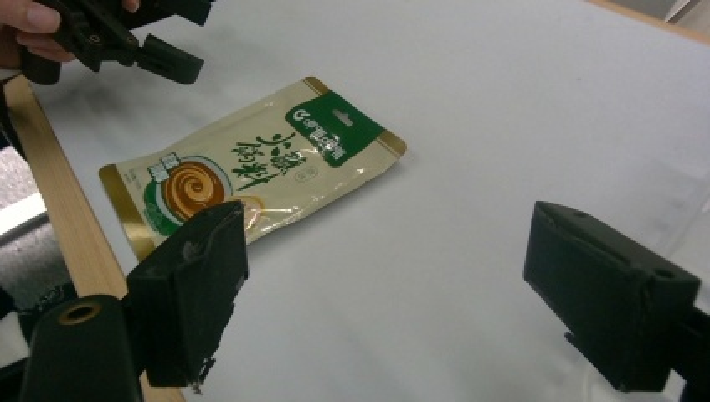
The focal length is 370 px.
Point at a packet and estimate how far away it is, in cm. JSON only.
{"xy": [285, 154], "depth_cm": 26.4}
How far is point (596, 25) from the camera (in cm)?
36.1
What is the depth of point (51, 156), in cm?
28.6
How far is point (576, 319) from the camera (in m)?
0.08
